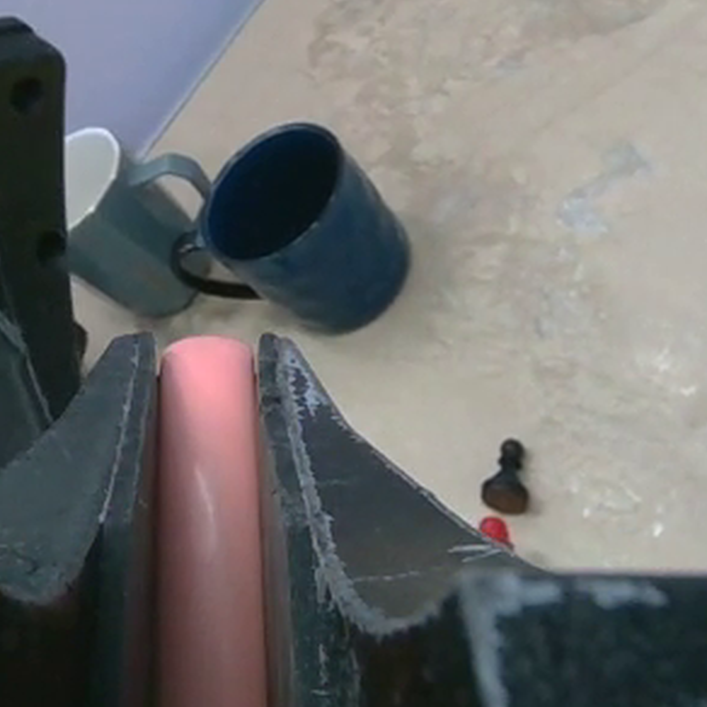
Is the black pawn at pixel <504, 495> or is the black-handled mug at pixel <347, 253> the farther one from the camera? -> black-handled mug
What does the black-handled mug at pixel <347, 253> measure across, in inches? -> 4.5
